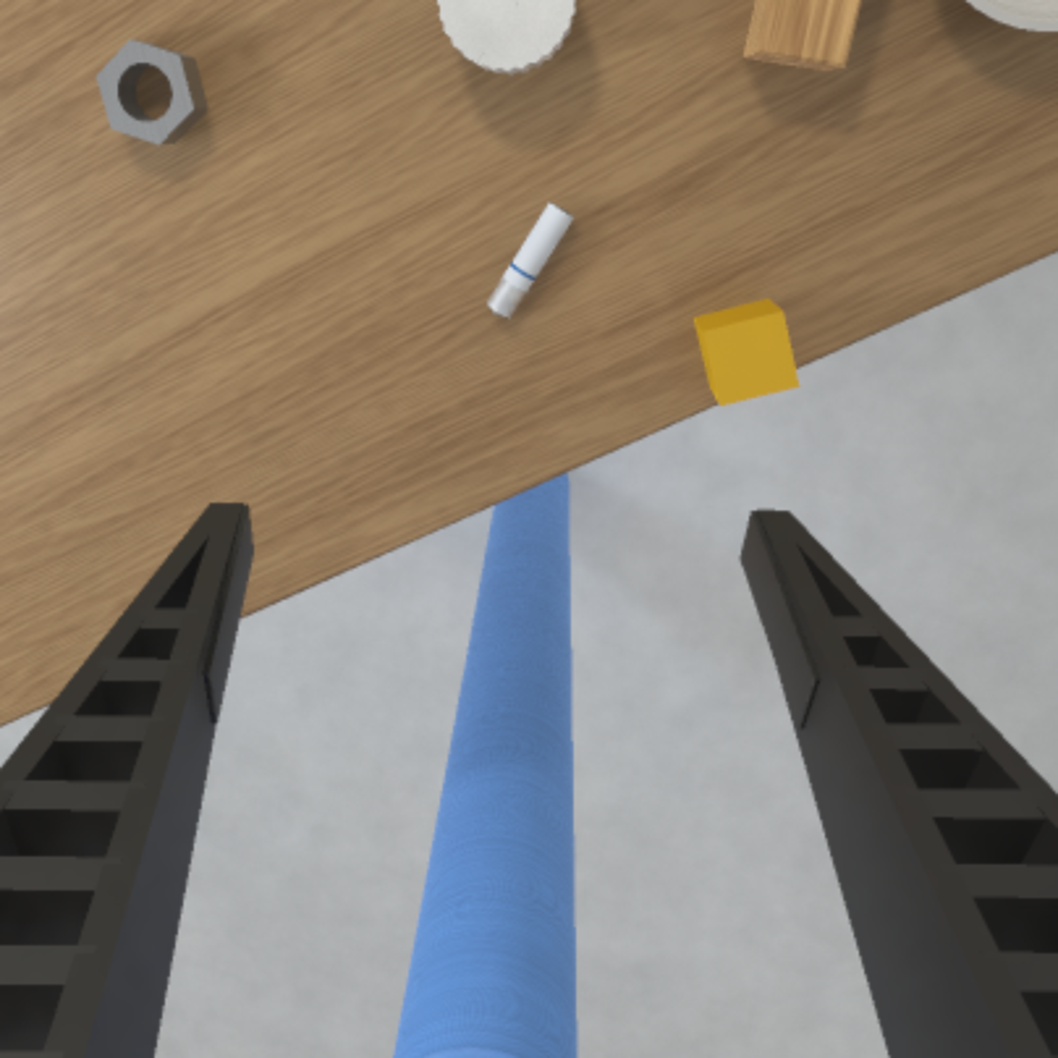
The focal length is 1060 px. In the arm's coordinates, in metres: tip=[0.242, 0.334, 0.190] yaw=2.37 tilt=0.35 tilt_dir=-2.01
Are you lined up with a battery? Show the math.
Battery: pixel (530, 260)
Spot straight below the gripper: (539, 275)
Gap right in the image ≈ -0.004 m
Gap up in the image ≈ 0.007 m
Image right, in the arm's axes = (cos(yaw), sin(yaw)) = (cos(2.37), sin(2.37)) = (-0.717, 0.697)
Image up, in the arm's axes = (-sin(yaw), cos(yaw)) = (-0.697, -0.717)
Move = gap right × image right + gap up × image up = -0.004 × (-0.717, 0.697) + 0.007 × (-0.697, -0.717) = (-0.002, -0.008) m
Goal = tip + move = (0.242, 0.334) + (-0.002, -0.008) = (0.240, 0.326) m
Length of the move = √((-0.002)² + (-0.008)²) = 0.008 m
Lined up (within 0.02 m)? 0.008 < 0.02, so yes
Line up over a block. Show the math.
Block: pixel (747, 352)
Spot straight below the gripper: (539, 275)
Gap right in the image ≈ 0.073 m
Gap up in the image ≈ -0.021 m
Image right, in the arm's axes = (cos(yaw), sin(yaw)) = (cos(2.37), sin(2.37)) = (-0.717, 0.697)
Image up, in the arm's axes = (-sin(yaw), cos(yaw)) = (-0.697, -0.717)
Move = gap right × image right + gap up × image up = 0.073 × (-0.717, 0.697) + (-0.021) × (-0.697, -0.717) = (-0.038, 0.066) m
Goal = tip + move = (0.242, 0.334) + (-0.038, 0.066) = (0.204, 0.400) m
Length of the move = √((-0.038)² + 0.066²) = 0.076 m
Lined up before moving (within 0.02 m)? 0.076 ≥ 0.02, so no
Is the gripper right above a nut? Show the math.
Nut: pixel (124, 92)
Spot straight below the gripper: (539, 275)
Gap right in the image ≈ -0.153 m
Gap up in the image ≈ 0.063 m
Image right, in the arm's axes = (cos(yaw), sin(yaw)) = (cos(2.37), sin(2.37)) = (-0.717, 0.697)
Image up, in the arm's axes = (-sin(yaw), cos(yaw)) = (-0.697, -0.717)
Move = gap right × image right + gap up × image up = -0.153 × (-0.717, 0.697) + 0.063 × (-0.697, -0.717) = (0.066, -0.152) m
Goal = tip + move = (0.242, 0.334) + (0.066, -0.152) = (0.308, 0.182) m
Length of the move = √(0.066² + (-0.152)²) = 0.166 m
Lined up (within 0.02 m)? 0.166 ≥ 0.02, so no
